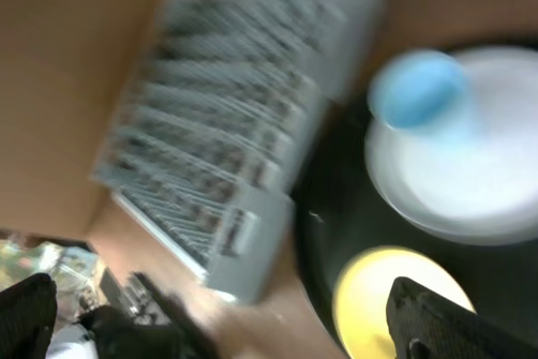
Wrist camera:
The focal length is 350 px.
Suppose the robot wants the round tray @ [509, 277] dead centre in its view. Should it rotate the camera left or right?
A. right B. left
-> A. right
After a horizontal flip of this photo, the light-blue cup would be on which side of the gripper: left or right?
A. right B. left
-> B. left
